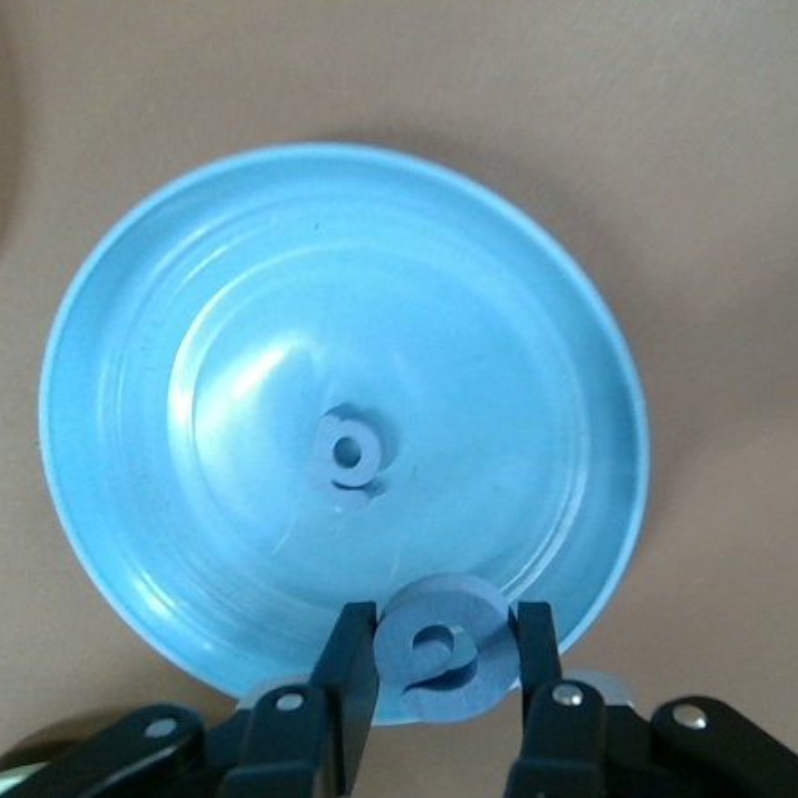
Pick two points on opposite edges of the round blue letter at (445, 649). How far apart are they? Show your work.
Actual span ≈ 3.0 cm
Edge pixels: (436, 578), (455, 719)
Span in pixels = sqrt((455 - 436)^2 + (719 - 578)^2) = 142 px
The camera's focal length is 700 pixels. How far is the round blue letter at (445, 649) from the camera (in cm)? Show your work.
Depth = focal length * actual span / span in pixels = 700 * 3.0 / 142 = 14.8 cm
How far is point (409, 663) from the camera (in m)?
0.147
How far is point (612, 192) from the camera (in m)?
0.225
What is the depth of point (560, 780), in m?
0.089
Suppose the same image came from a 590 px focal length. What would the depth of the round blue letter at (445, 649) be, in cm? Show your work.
Depth = focal length * actual span / span in pixels = 590 * 3.0 / 142 = 12.5 cm
